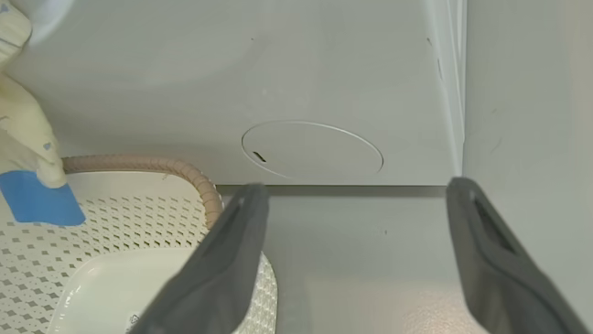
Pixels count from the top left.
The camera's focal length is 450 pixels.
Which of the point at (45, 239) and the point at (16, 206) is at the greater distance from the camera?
The point at (45, 239), by depth.

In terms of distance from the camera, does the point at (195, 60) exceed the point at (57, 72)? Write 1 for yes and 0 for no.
0

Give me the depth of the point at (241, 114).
The depth is 30.3 centimeters.

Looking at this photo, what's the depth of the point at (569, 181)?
Around 32.9 centimeters.

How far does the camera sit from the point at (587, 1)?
It's about 39.3 centimeters away.

